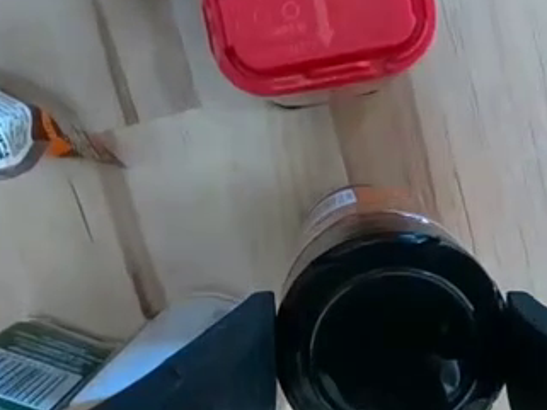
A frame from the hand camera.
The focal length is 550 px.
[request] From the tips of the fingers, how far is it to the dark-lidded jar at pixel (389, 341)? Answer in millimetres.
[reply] 17 mm
